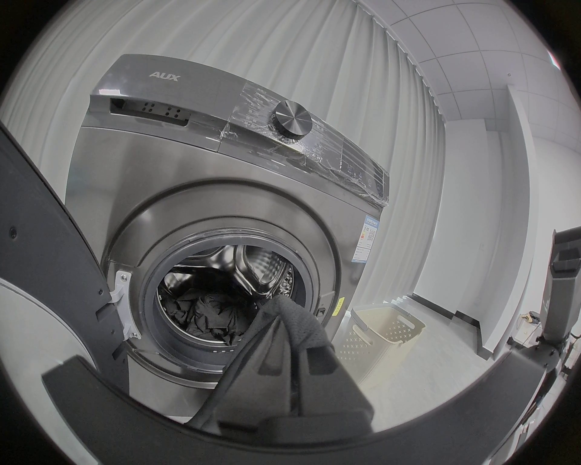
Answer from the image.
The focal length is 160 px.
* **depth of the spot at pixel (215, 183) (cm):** 19.2
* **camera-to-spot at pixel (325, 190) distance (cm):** 26.4
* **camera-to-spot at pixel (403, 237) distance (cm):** 127.8
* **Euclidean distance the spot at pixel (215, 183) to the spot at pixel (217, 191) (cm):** 1.2
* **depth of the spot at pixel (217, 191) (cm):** 19.6
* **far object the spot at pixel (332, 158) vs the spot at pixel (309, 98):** spot at pixel (309, 98)
